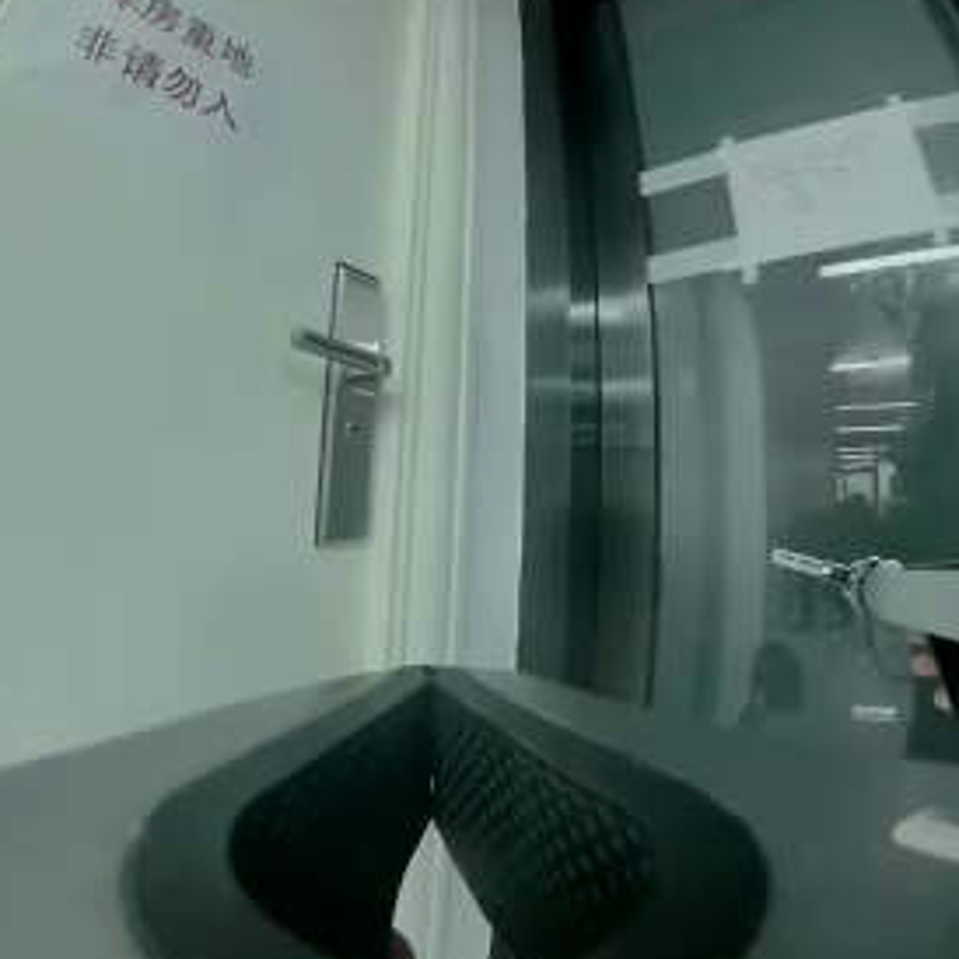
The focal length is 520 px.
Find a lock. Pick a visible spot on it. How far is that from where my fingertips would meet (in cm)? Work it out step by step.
Where the fingertips would meet: pixel (468, 650), depth: about 11.0 cm
Lock: pixel (344, 449), depth: about 59.4 cm
Ahead = object depth - fingertip depth = 59.4 - 11.0 = 48.4 cm
Right of the fingertips: about -10.8 cm
Down from the fingertips: about -0.7 cm
Straight-line distance = sqrt(ahead^2 + right^2 + down^2) = sqrt(48.4^2 + (-10.8)^2 + (-0.7)^2) = 49.6 cm
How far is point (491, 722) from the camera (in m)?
0.082
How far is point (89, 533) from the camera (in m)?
0.387
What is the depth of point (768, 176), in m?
0.770
